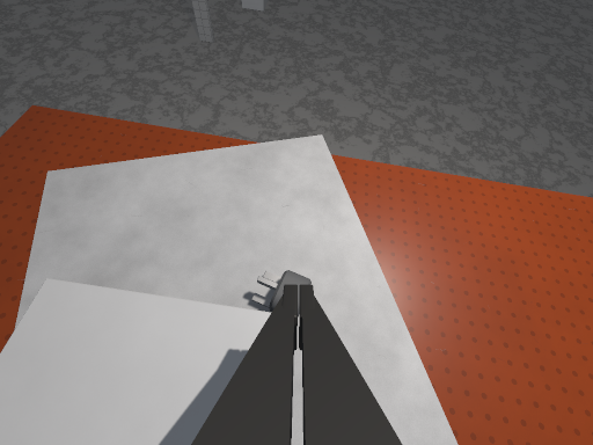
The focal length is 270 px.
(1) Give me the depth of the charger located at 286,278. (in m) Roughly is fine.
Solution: 0.22
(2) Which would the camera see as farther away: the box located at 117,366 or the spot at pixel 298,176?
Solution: spot at pixel 298,176
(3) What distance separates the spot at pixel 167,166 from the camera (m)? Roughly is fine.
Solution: 0.31
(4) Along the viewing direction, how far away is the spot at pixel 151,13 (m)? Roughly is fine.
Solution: 2.15
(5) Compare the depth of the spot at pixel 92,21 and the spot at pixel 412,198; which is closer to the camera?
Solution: spot at pixel 412,198
